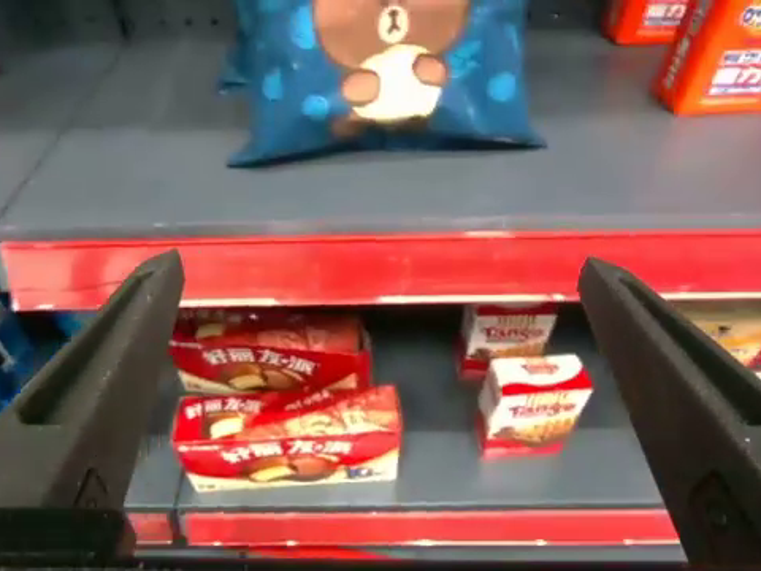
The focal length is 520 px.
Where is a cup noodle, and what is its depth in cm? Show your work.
Pixel: (275, 438)
Endpoints: (175, 445), (400, 432)
Span in the image = √((400 − 175)² + (445 − 432)²) = 225 px
Actual span ≈ 23.3 cm
Distance = focal length × actual span ÷ span in the image = 520 × 23.3 ÷ 225 = 53.8 cm
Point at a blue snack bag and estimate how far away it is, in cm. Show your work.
Pixel: (384, 73)
Endpoints: (250, 83), (522, 65)
Span in the image = √((522 − 250)² + (83 − 65)²) = 273 px
Actual span ≈ 16.3 cm
Distance = focal length × actual span ÷ span in the image = 520 × 16.3 ÷ 273 = 31.0 cm
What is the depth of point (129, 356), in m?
0.09
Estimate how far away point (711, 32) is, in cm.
34.2
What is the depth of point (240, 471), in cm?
57.5
